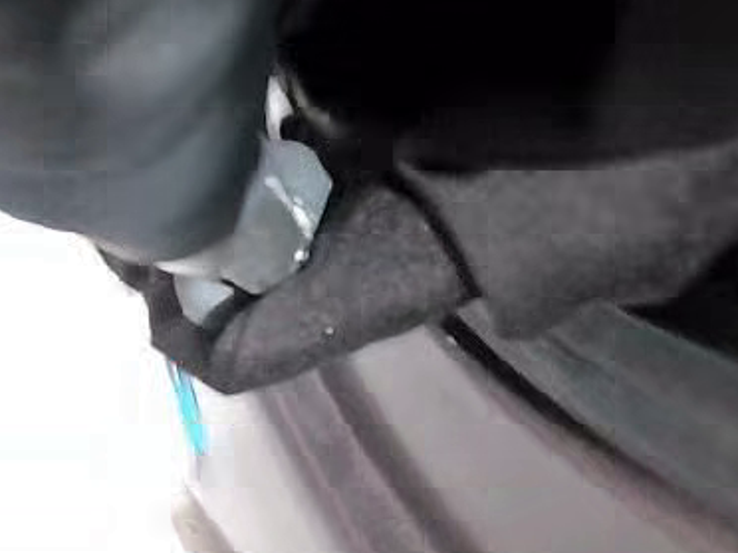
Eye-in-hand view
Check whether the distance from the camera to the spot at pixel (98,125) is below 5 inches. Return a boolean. true
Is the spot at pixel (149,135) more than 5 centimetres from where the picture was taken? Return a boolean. true
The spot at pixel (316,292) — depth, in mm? 85 millimetres.
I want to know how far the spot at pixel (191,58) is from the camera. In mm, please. It's 68 millimetres away.
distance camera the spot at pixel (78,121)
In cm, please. I'd estimate 6.9 centimetres.
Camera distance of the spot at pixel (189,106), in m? It's about 0.073 metres away.
